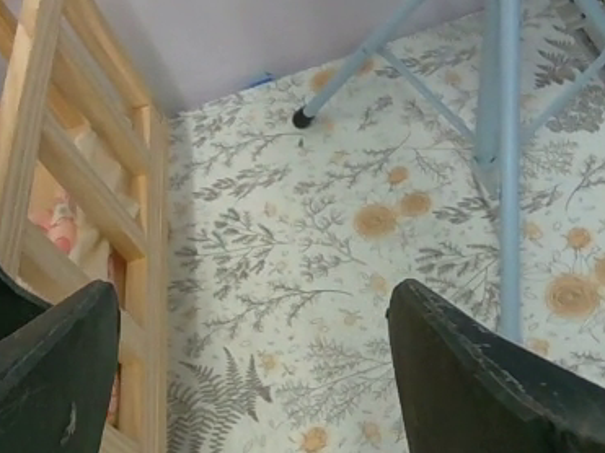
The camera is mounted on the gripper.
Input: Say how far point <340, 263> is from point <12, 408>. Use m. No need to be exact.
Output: 0.57
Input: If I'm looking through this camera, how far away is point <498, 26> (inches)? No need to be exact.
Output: 19
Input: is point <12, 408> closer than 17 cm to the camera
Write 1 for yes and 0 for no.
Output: 1
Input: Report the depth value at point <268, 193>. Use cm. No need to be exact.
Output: 72
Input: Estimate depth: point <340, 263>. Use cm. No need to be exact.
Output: 65
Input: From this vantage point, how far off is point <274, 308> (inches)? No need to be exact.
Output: 25
